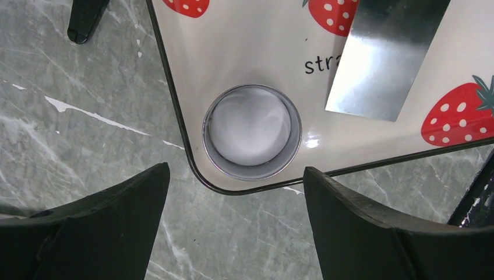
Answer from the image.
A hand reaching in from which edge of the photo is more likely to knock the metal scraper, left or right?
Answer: right
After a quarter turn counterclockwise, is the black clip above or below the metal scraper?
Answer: below
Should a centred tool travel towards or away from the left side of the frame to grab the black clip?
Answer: towards
